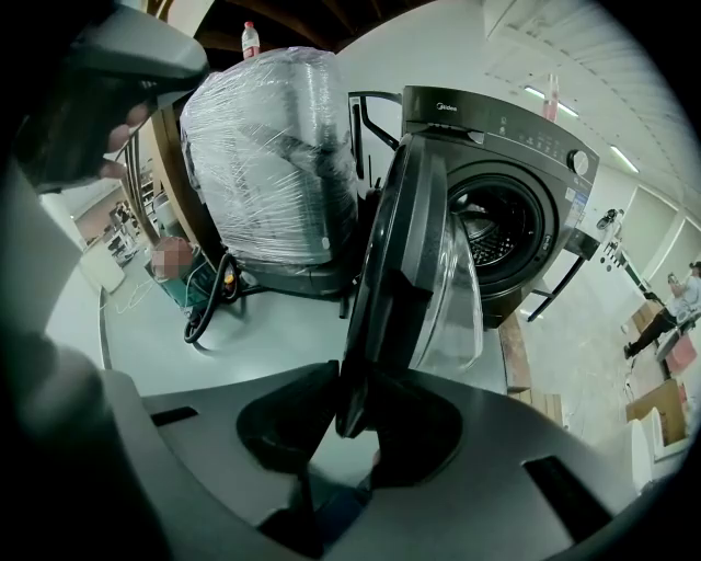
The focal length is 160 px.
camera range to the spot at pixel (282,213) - 0.562 meters.
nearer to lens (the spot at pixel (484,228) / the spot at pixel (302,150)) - The spot at pixel (302,150).
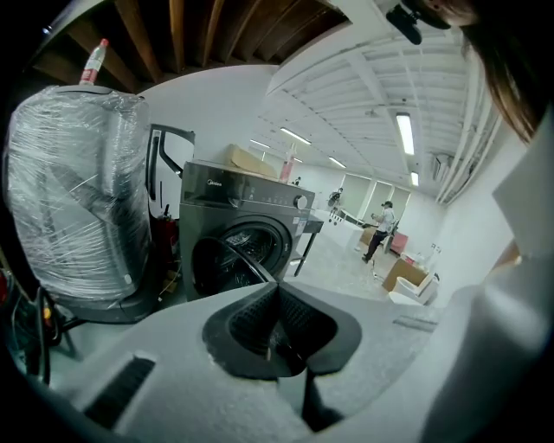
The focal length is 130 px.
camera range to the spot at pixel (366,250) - 3.451 meters.
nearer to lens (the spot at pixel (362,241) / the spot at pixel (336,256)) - The spot at pixel (336,256).
